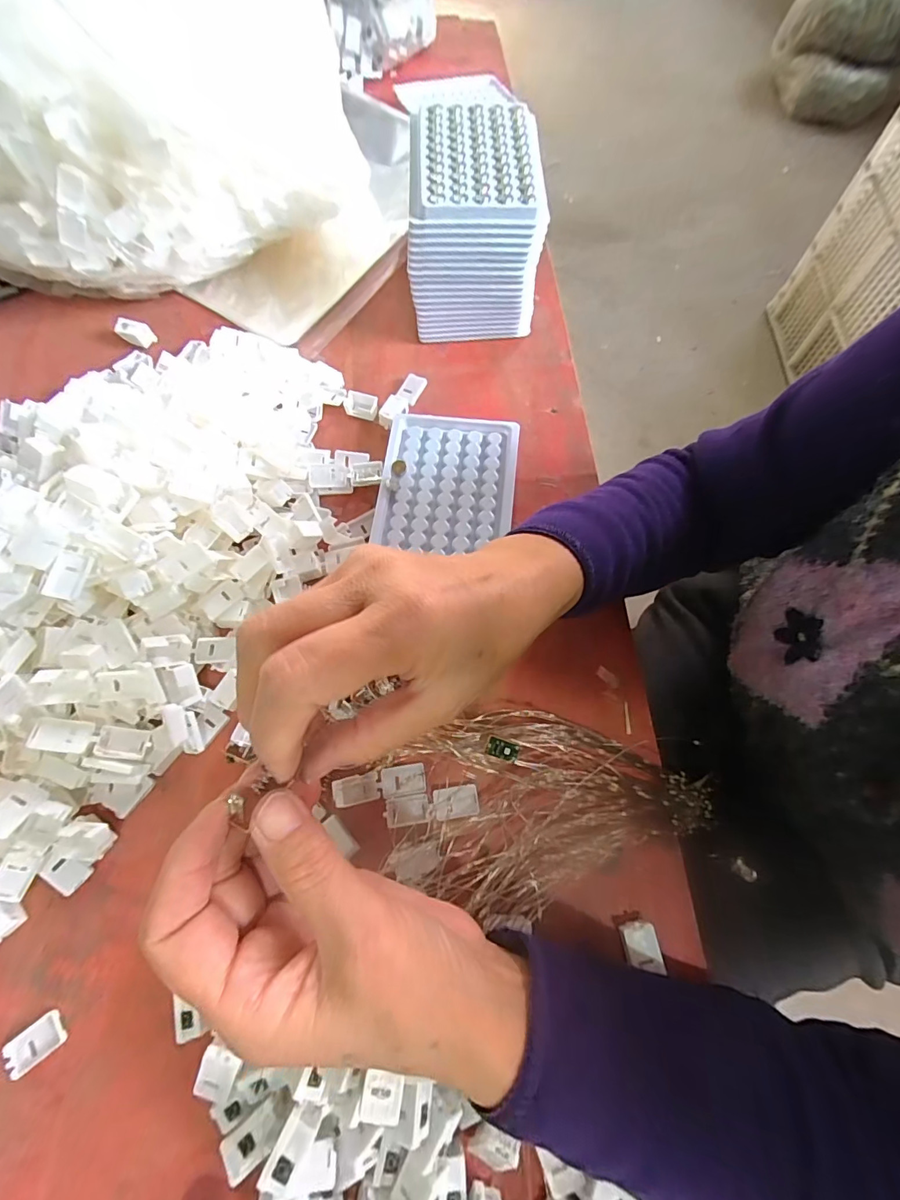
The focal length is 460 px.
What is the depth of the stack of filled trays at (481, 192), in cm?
38.1
